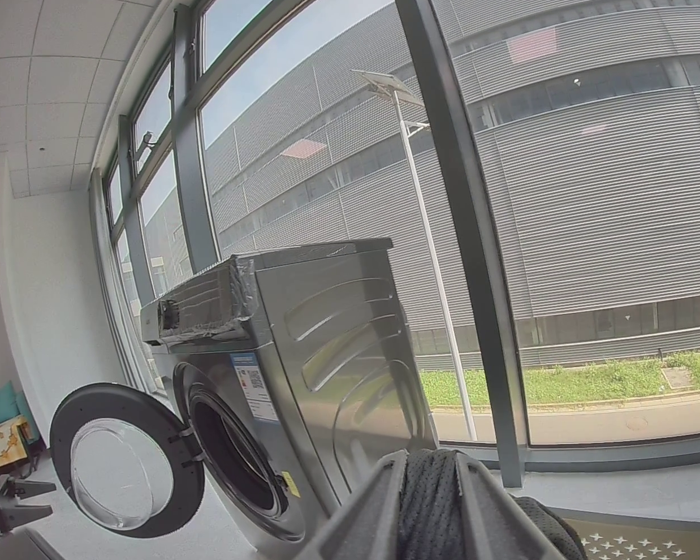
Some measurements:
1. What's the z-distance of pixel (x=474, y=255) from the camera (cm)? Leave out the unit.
68.7
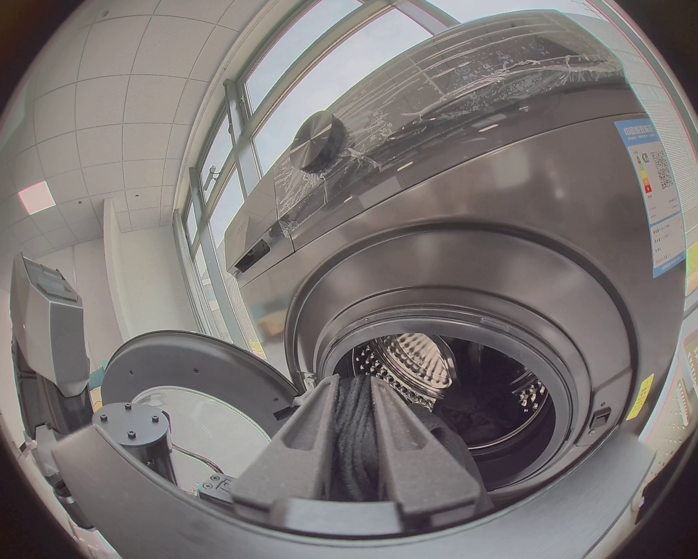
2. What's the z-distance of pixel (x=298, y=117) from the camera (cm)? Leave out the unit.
99.3
